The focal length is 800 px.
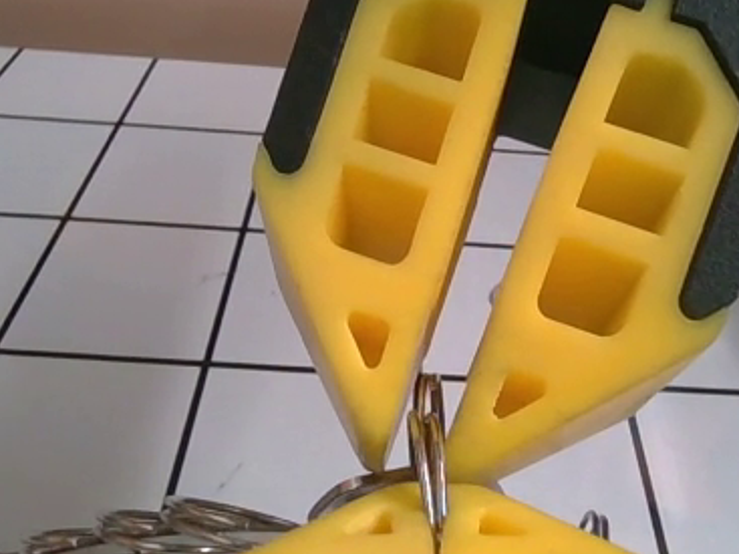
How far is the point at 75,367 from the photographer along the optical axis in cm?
38.0

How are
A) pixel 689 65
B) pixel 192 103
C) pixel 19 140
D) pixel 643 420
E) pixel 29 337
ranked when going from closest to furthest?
pixel 689 65
pixel 643 420
pixel 29 337
pixel 19 140
pixel 192 103

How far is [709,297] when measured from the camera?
91 millimetres

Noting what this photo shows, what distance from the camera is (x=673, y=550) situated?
0.318 m

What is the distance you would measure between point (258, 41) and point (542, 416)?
0.603 m

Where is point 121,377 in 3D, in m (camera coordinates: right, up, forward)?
(-0.113, -0.046, 0.376)

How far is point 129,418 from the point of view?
360 mm

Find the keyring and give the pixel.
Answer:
[427, 442]

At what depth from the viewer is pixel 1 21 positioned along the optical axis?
0.652 metres

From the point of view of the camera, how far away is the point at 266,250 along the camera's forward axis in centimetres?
44.4

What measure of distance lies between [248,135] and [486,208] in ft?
0.545

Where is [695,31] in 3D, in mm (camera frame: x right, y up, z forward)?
(41, 31, 96)

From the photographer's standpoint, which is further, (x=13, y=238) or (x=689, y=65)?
(x=13, y=238)

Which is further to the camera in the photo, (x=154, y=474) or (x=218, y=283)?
(x=218, y=283)

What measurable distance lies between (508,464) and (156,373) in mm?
307

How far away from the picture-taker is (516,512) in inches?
3.25

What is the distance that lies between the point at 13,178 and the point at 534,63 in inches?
16.74

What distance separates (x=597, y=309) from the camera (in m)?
0.102
